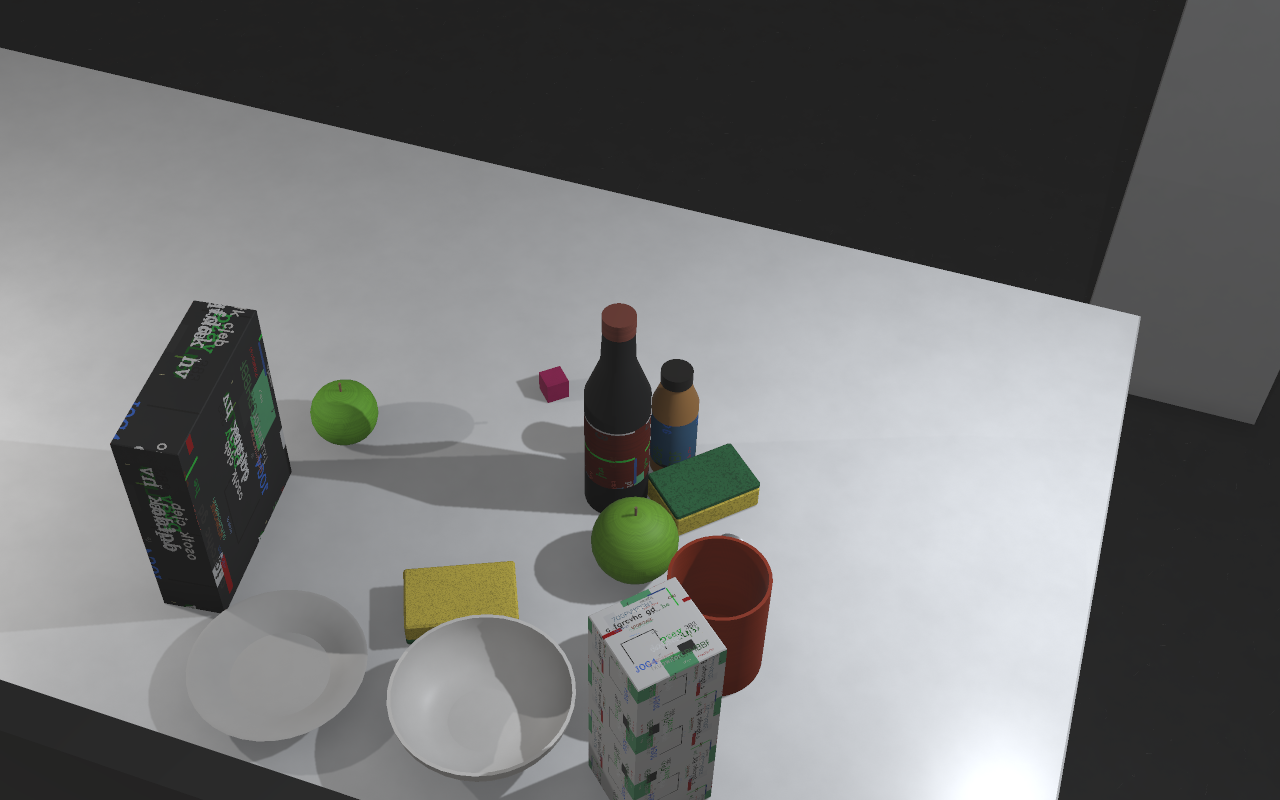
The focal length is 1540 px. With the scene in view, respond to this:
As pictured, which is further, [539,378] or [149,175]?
[149,175]

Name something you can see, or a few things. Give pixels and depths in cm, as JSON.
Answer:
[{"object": "plate", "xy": [276, 665], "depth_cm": 131.9}, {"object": "box", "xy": [204, 456], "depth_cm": 125.6}]

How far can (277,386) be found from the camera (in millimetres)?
1549

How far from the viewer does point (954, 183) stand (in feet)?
10.832

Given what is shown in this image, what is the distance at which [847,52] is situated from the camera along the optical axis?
3.629 meters

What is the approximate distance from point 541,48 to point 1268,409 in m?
1.793

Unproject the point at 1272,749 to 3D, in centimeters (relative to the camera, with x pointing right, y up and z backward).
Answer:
(97.1, -53.6, -237.0)

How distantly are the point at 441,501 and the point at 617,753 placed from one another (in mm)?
370

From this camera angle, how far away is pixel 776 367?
1583mm

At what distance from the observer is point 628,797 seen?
1.189 meters

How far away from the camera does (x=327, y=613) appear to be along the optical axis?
1.342 m

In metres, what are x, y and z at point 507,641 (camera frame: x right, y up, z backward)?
(-0.113, -0.206, -1.316)

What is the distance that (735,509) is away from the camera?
1443mm

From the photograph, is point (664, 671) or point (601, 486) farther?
point (601, 486)

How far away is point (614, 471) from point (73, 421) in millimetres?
545

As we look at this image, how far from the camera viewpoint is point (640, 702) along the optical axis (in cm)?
108.1

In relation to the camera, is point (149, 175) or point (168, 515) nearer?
point (168, 515)

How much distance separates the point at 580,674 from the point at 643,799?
0.164 meters
